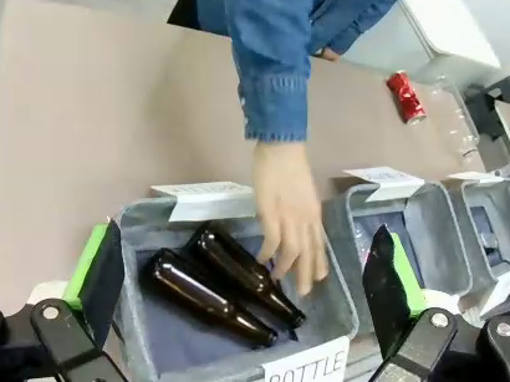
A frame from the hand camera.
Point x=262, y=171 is 162 mm above the tabletop.
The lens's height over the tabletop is 545 mm.
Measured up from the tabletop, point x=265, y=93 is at 210 mm.
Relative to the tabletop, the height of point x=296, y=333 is 17 mm.
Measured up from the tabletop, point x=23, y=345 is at 438 mm.
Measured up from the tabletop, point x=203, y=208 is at 72 mm.
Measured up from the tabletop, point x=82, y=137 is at 0 mm.
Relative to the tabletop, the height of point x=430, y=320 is 479 mm.
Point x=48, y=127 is 0 mm above the tabletop.
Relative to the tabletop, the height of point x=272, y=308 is 40 mm.
